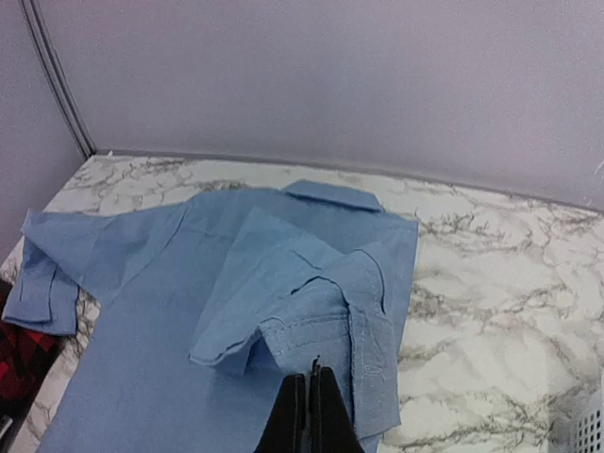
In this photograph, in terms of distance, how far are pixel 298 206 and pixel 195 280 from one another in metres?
0.177

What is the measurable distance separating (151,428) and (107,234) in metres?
0.277

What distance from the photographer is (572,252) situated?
1.232ft

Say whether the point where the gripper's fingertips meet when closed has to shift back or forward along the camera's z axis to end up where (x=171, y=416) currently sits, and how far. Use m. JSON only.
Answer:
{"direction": "forward", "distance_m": 0.185}

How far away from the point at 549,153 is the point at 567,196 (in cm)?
11.5

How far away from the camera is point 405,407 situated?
0.276 metres

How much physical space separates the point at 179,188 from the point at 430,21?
18.43 inches

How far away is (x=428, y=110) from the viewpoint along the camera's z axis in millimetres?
439

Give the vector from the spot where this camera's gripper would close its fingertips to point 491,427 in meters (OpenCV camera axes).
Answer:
(0.199, 0.155, 0.150)

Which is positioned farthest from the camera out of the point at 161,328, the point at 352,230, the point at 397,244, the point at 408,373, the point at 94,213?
the point at 94,213

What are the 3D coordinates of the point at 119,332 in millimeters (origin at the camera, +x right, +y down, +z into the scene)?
(-218, 135, 350)

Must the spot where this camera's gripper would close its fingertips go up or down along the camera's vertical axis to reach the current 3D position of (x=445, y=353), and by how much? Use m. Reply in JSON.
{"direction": "down", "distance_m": 0.089}

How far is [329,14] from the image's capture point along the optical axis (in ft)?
1.234

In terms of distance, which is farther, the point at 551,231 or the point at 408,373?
the point at 551,231

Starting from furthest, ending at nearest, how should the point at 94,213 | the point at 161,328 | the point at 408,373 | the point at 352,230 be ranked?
1. the point at 94,213
2. the point at 352,230
3. the point at 161,328
4. the point at 408,373

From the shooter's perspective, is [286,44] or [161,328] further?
[286,44]

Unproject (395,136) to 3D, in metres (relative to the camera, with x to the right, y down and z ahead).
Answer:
(0.162, -0.139, 0.488)

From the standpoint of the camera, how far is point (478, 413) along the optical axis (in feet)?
0.844

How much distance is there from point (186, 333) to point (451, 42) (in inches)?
19.62

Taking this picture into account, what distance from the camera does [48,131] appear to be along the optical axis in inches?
22.48

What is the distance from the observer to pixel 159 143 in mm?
628

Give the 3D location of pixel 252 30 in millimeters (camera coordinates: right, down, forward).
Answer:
(-61, -283, 418)

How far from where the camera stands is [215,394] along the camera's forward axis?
0.965 ft

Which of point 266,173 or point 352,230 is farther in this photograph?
point 266,173

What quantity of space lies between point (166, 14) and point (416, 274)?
536mm

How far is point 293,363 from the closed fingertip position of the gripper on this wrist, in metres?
0.008

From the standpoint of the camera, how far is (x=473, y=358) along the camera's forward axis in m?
0.300
